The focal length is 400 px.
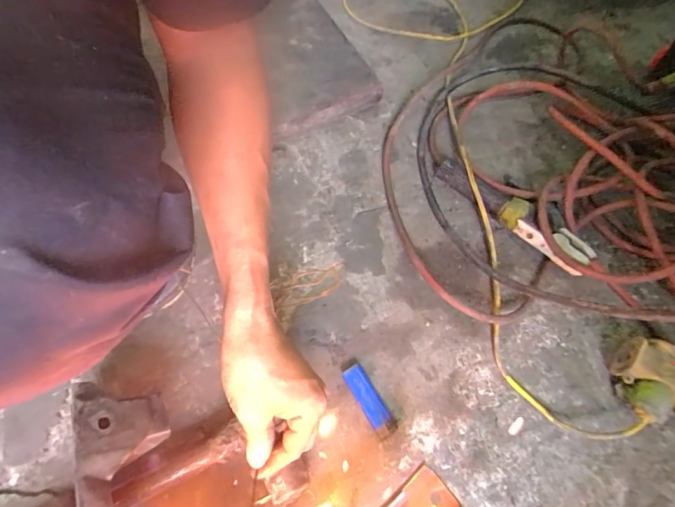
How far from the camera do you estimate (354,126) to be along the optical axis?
2.039 feet

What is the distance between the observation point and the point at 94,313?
0.138 m

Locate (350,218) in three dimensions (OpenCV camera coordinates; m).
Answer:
(0.019, -0.048, 0.550)

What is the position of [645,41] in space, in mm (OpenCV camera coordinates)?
(564, -386, 721)

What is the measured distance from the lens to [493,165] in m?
0.604

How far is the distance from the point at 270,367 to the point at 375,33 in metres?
0.624

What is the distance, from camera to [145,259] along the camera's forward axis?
0.158m

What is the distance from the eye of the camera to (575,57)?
0.715 metres

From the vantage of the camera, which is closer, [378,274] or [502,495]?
[502,495]

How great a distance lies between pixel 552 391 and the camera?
0.459m

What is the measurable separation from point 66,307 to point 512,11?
0.886 metres

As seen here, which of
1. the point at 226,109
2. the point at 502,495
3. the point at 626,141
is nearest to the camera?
the point at 226,109

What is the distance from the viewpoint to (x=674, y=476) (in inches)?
16.81

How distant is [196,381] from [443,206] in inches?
15.02

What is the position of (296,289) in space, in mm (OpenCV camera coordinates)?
(-50, 44, 501)

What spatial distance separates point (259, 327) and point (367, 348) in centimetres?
18.6

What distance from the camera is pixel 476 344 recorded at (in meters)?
0.476

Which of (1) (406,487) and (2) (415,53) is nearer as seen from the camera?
(1) (406,487)

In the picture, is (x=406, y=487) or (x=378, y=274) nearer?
(x=406, y=487)

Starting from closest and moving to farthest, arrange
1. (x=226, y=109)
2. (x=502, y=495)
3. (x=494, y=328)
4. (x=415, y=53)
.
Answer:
(x=226, y=109)
(x=502, y=495)
(x=494, y=328)
(x=415, y=53)

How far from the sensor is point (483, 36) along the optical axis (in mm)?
720

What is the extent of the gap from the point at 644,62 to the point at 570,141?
27.0cm

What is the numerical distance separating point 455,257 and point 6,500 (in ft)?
1.756
